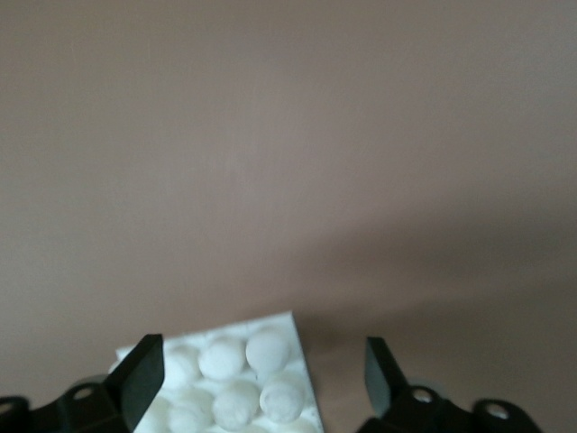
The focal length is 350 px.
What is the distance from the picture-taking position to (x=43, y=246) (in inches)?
10.33

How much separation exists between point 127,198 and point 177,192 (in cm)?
3.9

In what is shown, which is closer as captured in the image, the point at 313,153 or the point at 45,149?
the point at 313,153

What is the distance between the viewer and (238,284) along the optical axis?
236 mm

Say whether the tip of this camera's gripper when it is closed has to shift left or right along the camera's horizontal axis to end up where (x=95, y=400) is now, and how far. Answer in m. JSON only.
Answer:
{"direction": "left", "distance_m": 0.048}

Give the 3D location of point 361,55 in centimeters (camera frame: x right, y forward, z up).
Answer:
(4.4, 21.8, 10.2)

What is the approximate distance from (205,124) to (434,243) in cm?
16.8

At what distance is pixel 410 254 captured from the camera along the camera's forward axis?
0.217m

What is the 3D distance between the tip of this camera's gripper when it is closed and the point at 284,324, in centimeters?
6.3

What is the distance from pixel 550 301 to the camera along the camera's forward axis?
0.204m

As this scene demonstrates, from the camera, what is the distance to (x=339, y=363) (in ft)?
0.742

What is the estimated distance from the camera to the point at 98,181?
25.3 cm

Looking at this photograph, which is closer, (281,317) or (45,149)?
(281,317)

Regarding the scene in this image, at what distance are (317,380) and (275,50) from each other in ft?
0.715

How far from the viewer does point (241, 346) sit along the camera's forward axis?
21.5cm

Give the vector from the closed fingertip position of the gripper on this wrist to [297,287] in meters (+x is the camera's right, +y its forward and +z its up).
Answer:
(0.015, 0.066, 0.014)

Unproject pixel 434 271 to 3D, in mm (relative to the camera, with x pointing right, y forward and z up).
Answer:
(88, 215, -33)

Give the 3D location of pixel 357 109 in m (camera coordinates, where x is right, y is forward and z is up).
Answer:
(0.042, 0.220, 0.068)

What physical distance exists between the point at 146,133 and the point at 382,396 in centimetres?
21.9

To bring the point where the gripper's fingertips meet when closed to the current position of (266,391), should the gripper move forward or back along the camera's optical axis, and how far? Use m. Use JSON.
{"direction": "forward", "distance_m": 0.044}

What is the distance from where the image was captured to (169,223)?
0.800 ft

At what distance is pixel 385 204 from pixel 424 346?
0.092m

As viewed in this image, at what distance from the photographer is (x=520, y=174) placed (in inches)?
8.06

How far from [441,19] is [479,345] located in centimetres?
19.9

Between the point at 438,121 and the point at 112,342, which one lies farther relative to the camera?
the point at 112,342
